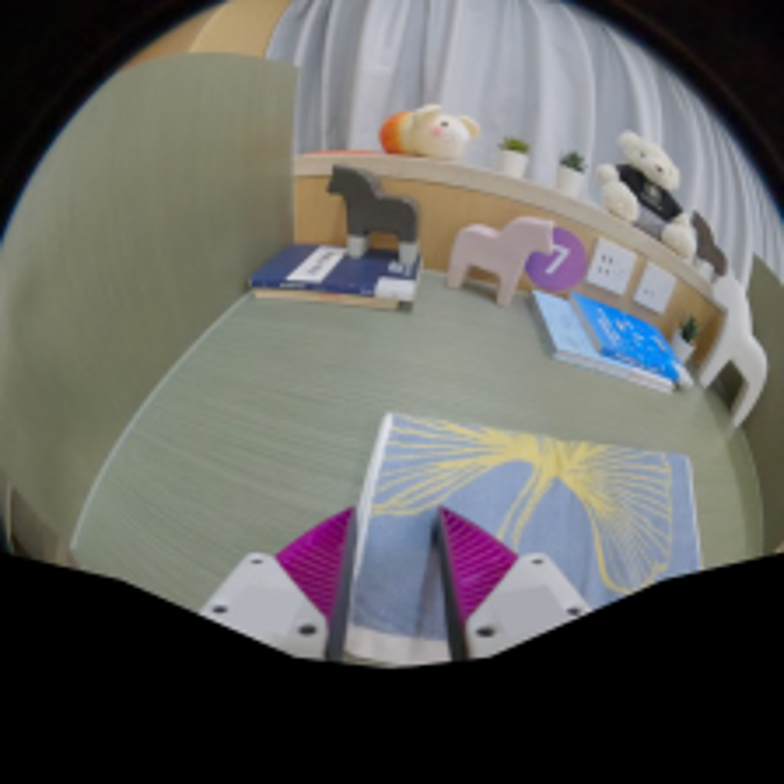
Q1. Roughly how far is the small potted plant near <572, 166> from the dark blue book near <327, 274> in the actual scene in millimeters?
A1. approximately 486 millimetres

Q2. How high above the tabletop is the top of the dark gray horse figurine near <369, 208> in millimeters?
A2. approximately 165 millimetres

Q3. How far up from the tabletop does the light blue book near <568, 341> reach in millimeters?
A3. approximately 16 millimetres

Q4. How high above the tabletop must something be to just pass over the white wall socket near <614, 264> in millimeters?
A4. approximately 142 millimetres

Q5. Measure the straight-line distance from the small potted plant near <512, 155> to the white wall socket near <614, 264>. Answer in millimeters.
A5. approximately 276 millimetres

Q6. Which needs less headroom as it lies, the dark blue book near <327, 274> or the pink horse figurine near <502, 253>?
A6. the dark blue book

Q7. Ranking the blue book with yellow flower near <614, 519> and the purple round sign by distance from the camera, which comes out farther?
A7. the purple round sign

